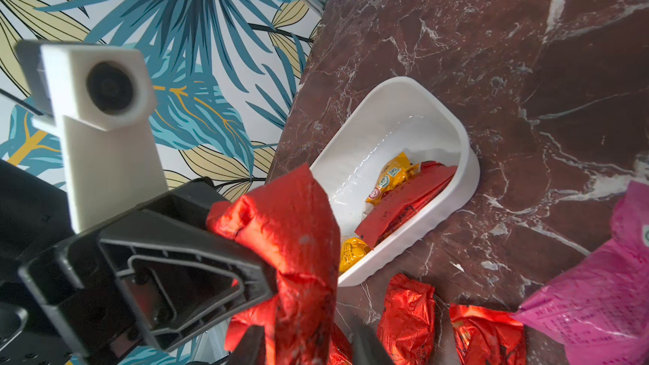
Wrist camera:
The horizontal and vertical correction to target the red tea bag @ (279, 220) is 12 mm left and 33 mm up.
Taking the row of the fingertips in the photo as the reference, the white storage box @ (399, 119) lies above it.
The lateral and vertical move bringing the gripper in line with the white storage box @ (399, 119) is 123 mm right and 17 mm up.
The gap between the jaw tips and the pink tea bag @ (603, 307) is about 181 mm.
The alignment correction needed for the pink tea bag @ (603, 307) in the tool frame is 172 mm right and 35 mm down.
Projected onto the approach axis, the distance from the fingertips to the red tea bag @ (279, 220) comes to 24 mm.
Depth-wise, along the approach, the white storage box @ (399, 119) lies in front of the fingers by 285 mm.
